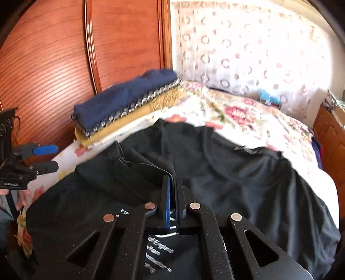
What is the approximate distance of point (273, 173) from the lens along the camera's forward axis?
0.193 m

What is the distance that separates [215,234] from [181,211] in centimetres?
2.6

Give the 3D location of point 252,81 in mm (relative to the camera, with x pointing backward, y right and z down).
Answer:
(-1429, 1065, -886)

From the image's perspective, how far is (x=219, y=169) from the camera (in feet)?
0.721

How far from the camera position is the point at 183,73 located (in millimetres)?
1980

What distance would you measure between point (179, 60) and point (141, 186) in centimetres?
221.6

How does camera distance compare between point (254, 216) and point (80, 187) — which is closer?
point (254, 216)

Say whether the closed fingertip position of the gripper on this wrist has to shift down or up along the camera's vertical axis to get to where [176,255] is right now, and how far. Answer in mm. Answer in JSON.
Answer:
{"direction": "down", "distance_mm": 94}

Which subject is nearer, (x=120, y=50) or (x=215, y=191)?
(x=215, y=191)

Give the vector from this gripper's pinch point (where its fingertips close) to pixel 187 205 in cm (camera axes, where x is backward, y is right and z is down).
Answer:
(5.4, 0.7, 0.0)

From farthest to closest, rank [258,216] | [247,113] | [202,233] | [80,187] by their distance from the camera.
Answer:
1. [247,113]
2. [80,187]
3. [258,216]
4. [202,233]

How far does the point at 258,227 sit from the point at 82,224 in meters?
0.254

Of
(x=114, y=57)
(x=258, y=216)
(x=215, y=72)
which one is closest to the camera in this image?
(x=258, y=216)

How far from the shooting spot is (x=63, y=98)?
0.522 meters

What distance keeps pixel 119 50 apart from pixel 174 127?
0.803 m

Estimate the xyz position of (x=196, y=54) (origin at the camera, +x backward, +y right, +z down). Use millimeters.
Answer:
(-1646, 341, -1376)

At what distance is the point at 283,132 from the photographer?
0.716 m

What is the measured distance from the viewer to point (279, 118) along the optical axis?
853 millimetres

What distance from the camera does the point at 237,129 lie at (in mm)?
735

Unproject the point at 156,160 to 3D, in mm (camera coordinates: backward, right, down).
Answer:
(-224, -28, 23)

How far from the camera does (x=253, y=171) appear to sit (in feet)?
0.687

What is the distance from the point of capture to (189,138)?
28.5 cm

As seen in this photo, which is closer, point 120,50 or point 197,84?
point 120,50

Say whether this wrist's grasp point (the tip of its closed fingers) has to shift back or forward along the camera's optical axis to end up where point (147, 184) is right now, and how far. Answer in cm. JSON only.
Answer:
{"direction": "forward", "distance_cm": 5.6}

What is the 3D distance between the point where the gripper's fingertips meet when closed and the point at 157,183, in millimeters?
61

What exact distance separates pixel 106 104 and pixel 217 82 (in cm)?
189.0

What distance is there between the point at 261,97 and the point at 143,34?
1.514 meters
